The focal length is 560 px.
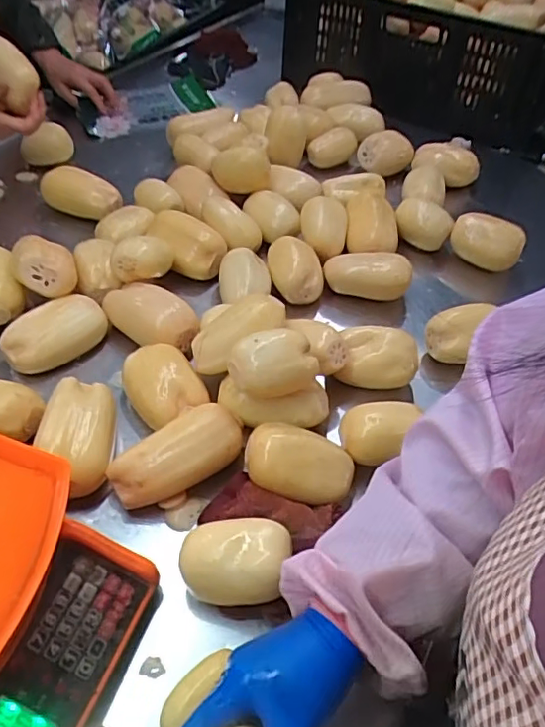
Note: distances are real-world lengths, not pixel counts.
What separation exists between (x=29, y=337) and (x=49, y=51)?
671 mm

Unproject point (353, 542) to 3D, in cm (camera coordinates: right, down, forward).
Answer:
(5.9, 13.0, 40.9)

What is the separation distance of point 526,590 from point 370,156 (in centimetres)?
90.5

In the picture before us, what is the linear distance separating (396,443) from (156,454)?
262mm

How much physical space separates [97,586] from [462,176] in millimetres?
888

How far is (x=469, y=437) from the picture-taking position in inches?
16.60

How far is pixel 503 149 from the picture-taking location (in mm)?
1128

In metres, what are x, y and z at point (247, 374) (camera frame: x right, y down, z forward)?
(-0.027, 0.012, 0.611)

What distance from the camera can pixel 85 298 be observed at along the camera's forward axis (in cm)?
74.8

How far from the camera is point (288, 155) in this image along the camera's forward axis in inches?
40.36

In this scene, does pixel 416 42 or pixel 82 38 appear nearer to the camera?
pixel 416 42

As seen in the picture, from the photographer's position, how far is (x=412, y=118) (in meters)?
1.15

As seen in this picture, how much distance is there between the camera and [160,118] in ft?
3.71

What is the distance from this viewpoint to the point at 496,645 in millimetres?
263

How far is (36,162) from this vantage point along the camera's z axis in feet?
3.24

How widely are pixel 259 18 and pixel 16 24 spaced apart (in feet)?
2.00

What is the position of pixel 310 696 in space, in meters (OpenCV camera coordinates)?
(0.025, 0.217, 0.367)

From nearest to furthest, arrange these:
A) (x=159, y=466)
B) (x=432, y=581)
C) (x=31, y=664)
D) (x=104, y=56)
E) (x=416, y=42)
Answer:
1. (x=432, y=581)
2. (x=31, y=664)
3. (x=159, y=466)
4. (x=416, y=42)
5. (x=104, y=56)

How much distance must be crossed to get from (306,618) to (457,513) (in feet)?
0.43

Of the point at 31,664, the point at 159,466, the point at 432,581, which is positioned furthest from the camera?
the point at 159,466

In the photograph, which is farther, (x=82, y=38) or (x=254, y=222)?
(x=82, y=38)

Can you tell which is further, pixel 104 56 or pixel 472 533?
pixel 104 56

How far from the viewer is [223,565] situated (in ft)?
1.68
